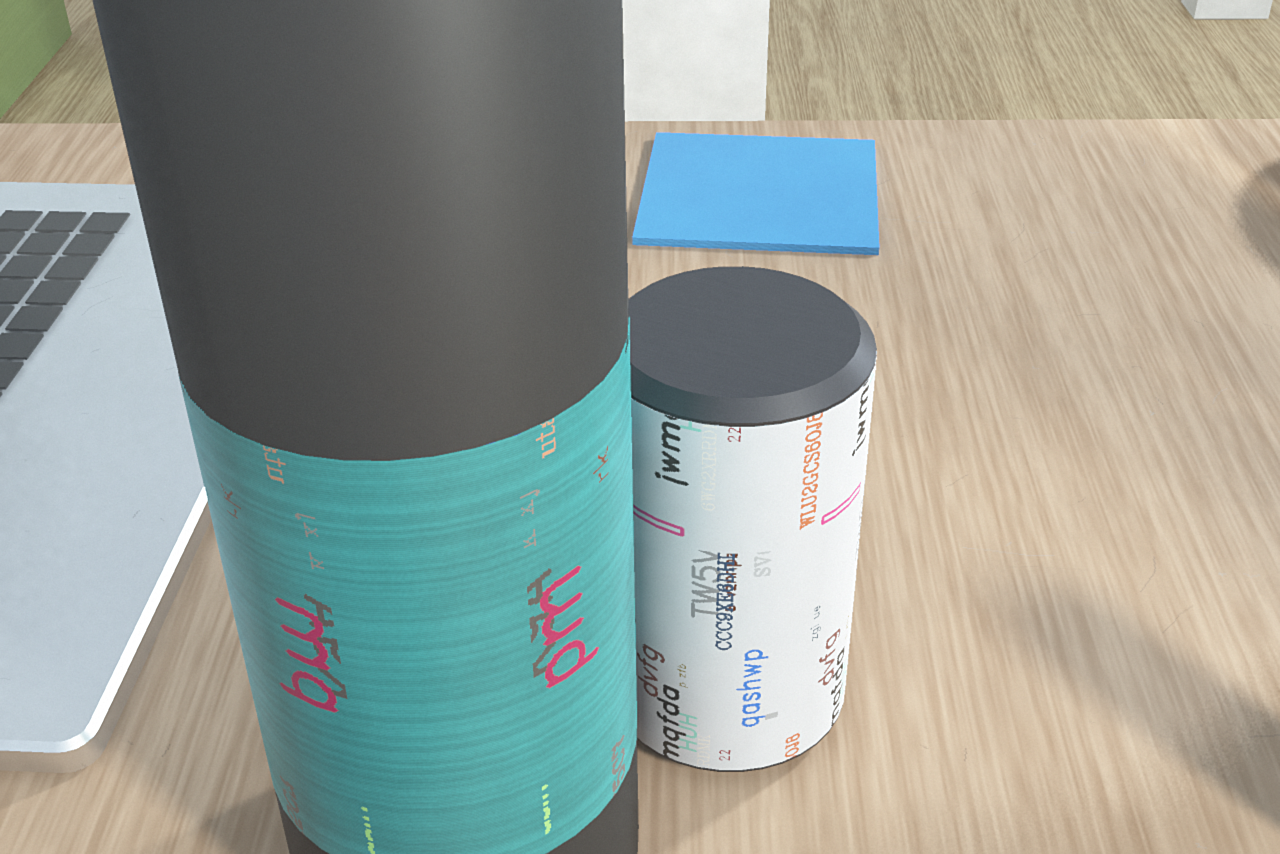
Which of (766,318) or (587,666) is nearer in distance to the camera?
(587,666)

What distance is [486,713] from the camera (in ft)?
0.996

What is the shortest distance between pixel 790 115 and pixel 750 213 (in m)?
1.862

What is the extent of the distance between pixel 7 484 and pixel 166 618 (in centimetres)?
8.1

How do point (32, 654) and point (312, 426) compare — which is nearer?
point (312, 426)

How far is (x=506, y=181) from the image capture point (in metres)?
0.241

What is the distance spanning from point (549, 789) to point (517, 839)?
0.046 feet

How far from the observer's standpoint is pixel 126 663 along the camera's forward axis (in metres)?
0.427

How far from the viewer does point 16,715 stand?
0.410 m

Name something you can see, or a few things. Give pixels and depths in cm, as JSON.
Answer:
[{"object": "tile", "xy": [760, 194], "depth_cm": 66.7}]

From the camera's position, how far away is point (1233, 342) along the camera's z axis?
57.3 centimetres

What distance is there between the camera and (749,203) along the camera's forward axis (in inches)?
25.99

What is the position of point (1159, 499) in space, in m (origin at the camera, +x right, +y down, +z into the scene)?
(0.171, 0.024, 0.497)

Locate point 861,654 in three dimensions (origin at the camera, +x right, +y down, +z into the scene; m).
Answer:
(0.064, 0.066, 0.441)

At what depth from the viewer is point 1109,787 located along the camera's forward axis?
0.400 meters

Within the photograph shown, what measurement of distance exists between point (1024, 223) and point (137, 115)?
1.568 ft

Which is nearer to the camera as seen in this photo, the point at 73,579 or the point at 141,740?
the point at 141,740

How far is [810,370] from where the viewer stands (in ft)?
1.125
